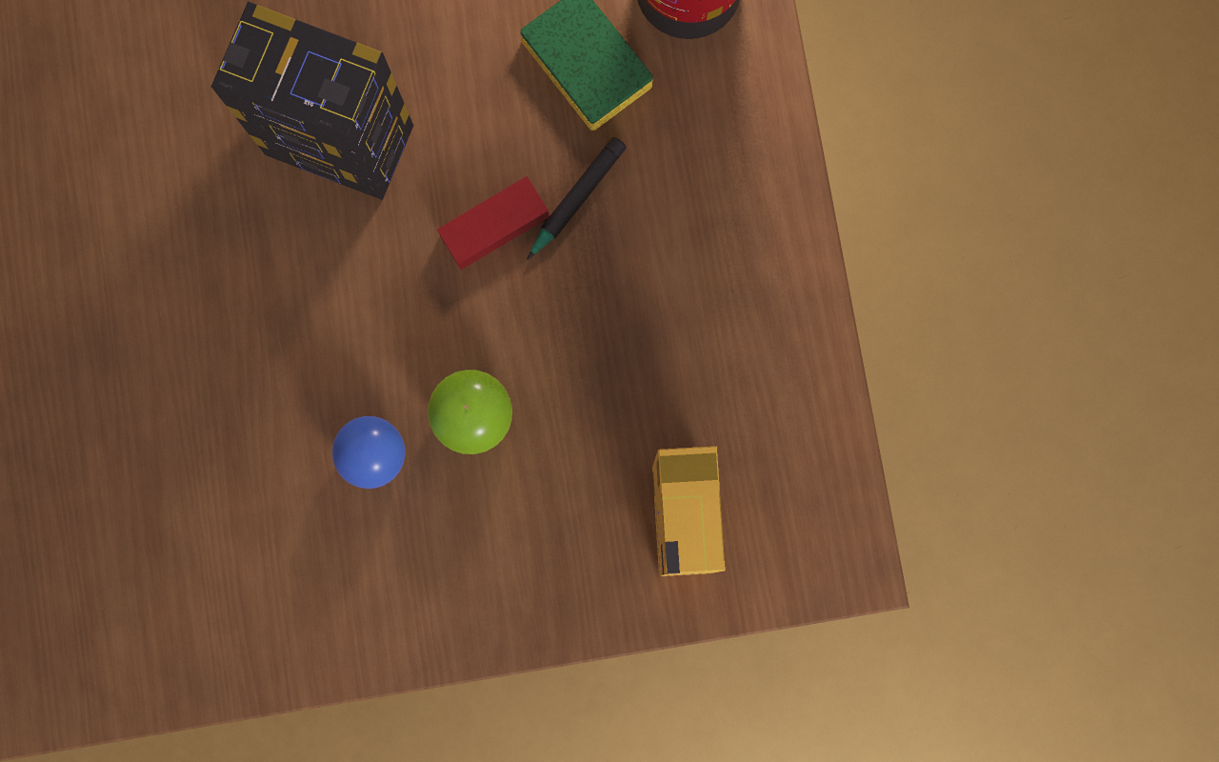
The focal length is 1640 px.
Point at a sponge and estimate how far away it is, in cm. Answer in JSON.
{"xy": [587, 60], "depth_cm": 132.5}
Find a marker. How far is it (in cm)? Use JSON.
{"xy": [578, 193], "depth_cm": 132.3}
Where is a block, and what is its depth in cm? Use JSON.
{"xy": [493, 223], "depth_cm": 131.1}
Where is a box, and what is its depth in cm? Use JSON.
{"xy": [314, 100], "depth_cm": 115.7}
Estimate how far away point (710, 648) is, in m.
2.034
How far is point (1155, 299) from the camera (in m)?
2.090
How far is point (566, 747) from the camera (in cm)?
201.9
